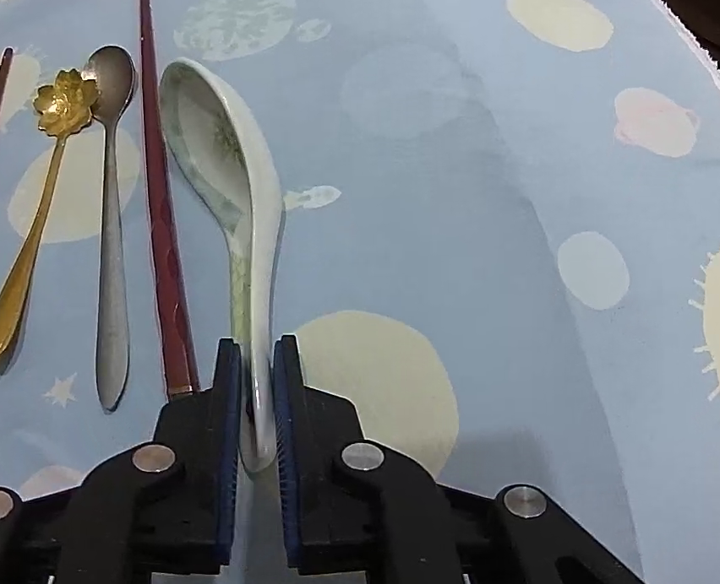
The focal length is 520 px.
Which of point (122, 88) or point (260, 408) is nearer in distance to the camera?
point (260, 408)

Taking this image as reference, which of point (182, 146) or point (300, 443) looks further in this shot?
point (182, 146)

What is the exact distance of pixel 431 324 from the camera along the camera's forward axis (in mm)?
134

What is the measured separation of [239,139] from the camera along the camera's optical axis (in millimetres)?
147

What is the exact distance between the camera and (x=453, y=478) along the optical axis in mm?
118

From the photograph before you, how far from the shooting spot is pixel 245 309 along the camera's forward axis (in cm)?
13.4

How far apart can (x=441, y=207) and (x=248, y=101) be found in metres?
0.076

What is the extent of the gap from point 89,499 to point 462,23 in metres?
0.197

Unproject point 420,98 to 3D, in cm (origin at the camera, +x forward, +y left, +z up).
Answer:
(16.6, -2.2, 6.4)

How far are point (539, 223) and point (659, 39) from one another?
12.9 centimetres

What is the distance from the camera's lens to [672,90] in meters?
0.172

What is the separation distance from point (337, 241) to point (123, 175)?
0.250 ft

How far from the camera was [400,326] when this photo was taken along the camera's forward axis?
5.29 inches

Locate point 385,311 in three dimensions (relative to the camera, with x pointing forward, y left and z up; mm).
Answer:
(136, -7, -5)

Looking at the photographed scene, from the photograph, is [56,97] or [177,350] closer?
[177,350]

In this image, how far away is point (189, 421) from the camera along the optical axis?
90mm

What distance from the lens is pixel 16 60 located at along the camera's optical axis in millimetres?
183

